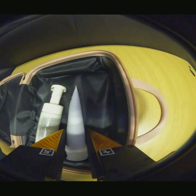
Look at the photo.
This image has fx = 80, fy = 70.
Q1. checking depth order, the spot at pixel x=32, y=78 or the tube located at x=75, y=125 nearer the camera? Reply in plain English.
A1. Checking the spot at pixel x=32, y=78 against the tube located at x=75, y=125, the one with less depth is the tube located at x=75, y=125.

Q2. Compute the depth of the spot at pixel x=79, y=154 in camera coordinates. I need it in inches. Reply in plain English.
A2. The z-distance from the camera to the spot at pixel x=79, y=154 is 3.8 inches.

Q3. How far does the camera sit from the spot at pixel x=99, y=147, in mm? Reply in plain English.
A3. From where the picture was taken, the spot at pixel x=99, y=147 is about 83 millimeters away.

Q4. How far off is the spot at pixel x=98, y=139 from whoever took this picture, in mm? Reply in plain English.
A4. The camera sees the spot at pixel x=98, y=139 at a depth of 106 millimeters.

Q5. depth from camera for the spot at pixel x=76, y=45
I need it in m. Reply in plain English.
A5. Looking through the camera, the spot at pixel x=76, y=45 is about 0.253 meters away.

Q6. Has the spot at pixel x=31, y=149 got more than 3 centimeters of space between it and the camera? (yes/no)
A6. Yes

